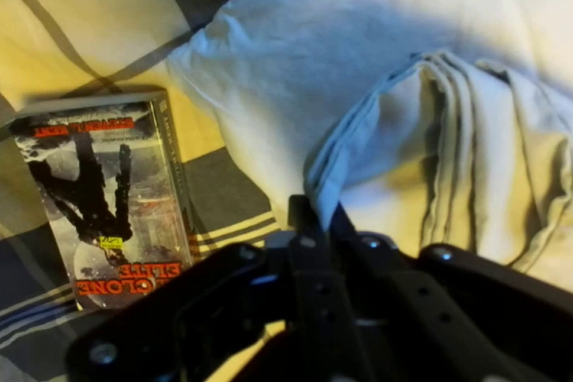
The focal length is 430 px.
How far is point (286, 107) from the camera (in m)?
0.239
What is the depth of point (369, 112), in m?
0.156
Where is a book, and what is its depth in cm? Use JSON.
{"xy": [96, 142], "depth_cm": 30.0}
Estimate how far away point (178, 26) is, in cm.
27.6
